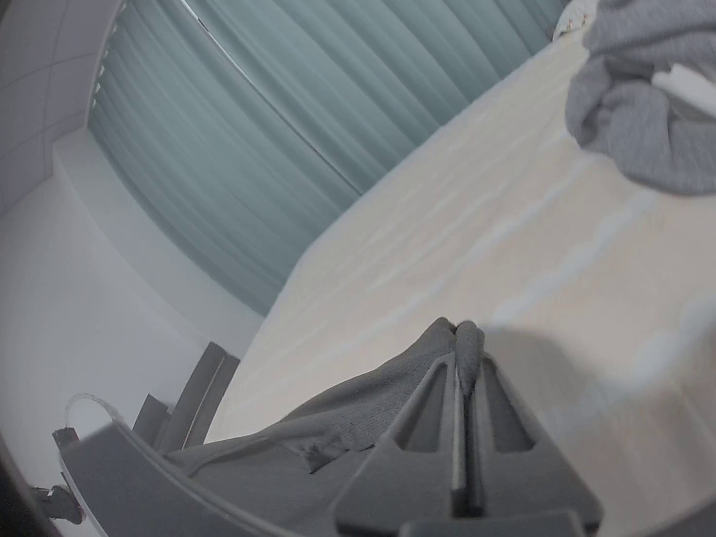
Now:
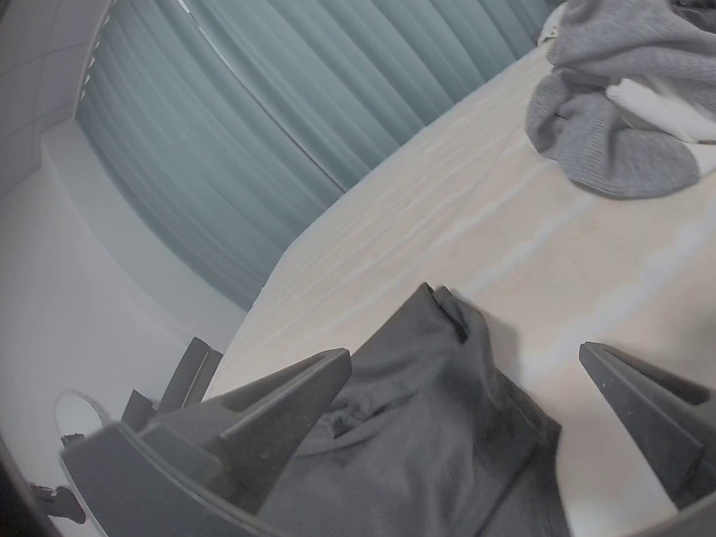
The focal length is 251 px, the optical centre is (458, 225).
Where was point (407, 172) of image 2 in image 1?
[428, 172]
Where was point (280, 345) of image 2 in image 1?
[301, 356]
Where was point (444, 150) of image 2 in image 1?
[468, 147]
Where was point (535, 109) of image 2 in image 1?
[577, 98]
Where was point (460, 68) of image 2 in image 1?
[475, 66]
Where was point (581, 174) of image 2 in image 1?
[644, 167]
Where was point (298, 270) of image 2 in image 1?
[317, 275]
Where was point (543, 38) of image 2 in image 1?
[558, 32]
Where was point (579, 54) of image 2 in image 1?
[623, 39]
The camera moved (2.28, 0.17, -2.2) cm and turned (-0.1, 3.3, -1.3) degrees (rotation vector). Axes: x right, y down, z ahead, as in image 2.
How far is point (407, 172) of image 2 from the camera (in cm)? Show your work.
Same point in image 1: (428, 172)
Lens distortion: small
Without the rotation = (428, 172) rotated by (0.1, -3.3, 1.3) degrees = (414, 170)
Shift in x = 414 − 407 = 7 px, too small to triangulate
Depth ≈ 55.2 cm
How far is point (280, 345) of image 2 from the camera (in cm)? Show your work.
Same point in image 1: (301, 356)
Lens distortion: too large to triangulate
Depth ≈ 32.5 cm
